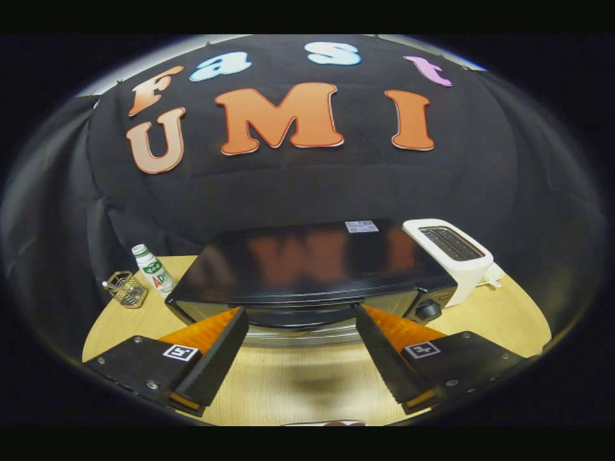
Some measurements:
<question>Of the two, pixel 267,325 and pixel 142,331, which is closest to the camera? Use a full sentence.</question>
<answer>Between pixel 142,331 and pixel 267,325, the nearer to the camera turns out to be pixel 267,325.</answer>
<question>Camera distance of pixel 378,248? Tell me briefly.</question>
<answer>Pixel 378,248 sits 31 cm from the camera.</answer>
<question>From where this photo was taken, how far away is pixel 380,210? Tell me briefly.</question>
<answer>By my estimate, pixel 380,210 is 65 cm from the camera.</answer>
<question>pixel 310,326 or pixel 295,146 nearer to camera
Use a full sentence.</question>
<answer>Comparing how far pixel 310,326 and pixel 295,146 are from the camera, the nearer is pixel 310,326.</answer>
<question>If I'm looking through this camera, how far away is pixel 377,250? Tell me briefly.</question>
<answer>Pixel 377,250 is at a depth of 30 cm.</answer>
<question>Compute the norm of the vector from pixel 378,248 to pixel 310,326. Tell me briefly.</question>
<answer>As the crow flies, pixel 378,248 to pixel 310,326 is 18 cm.</answer>
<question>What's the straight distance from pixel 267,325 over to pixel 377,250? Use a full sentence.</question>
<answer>The segment joining pixel 267,325 and pixel 377,250 has a length of 21 cm.</answer>
